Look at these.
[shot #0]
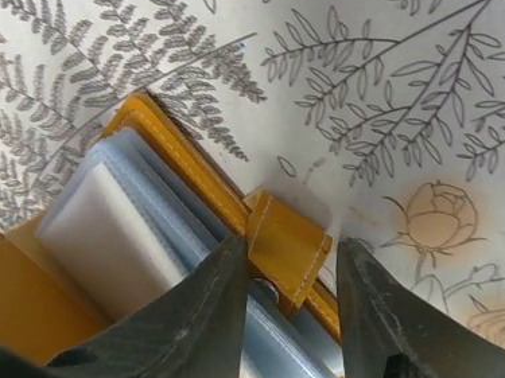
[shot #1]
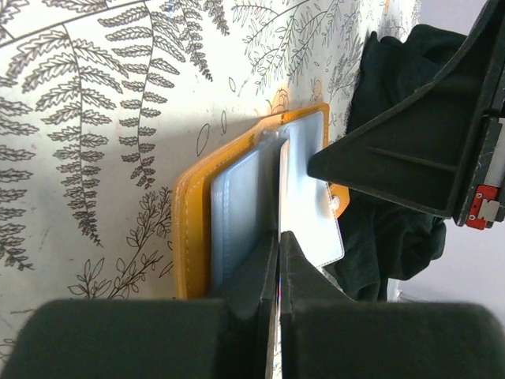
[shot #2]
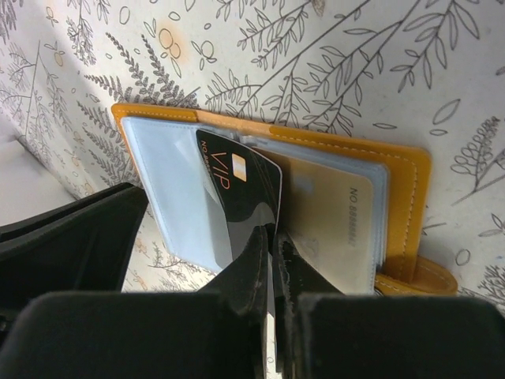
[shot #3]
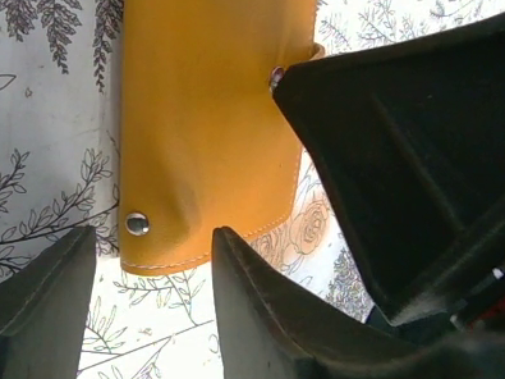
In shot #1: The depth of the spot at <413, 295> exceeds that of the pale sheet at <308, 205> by 51 centimetres.
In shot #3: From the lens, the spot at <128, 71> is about 14 centimetres away.
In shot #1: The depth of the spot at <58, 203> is 9 centimetres.
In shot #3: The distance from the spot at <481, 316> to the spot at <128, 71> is 10 centimetres.
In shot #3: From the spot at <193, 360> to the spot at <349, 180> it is 10 centimetres.
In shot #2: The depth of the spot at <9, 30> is 24 centimetres.
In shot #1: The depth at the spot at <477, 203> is 14 centimetres.
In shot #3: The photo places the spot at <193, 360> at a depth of 21 centimetres.
